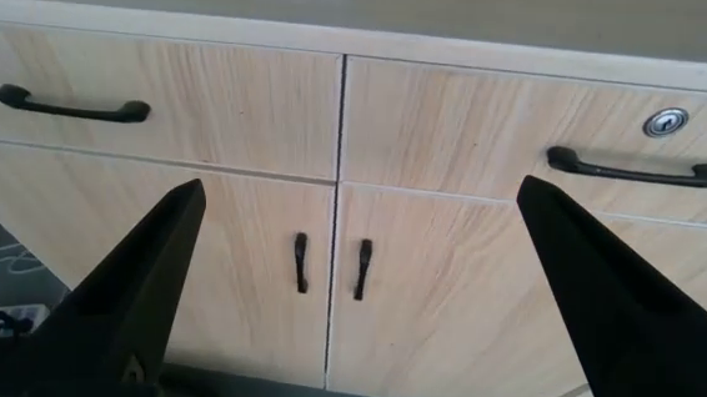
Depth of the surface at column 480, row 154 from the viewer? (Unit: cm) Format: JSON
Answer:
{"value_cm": 33.4}
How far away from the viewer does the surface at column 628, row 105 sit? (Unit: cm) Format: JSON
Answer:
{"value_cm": 29.7}
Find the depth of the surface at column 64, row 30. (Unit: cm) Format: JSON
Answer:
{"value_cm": 27.0}
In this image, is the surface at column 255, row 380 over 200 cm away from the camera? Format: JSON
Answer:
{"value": false}
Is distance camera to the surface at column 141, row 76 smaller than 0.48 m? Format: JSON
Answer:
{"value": true}
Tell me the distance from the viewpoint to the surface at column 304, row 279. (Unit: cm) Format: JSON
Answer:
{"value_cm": 54.2}
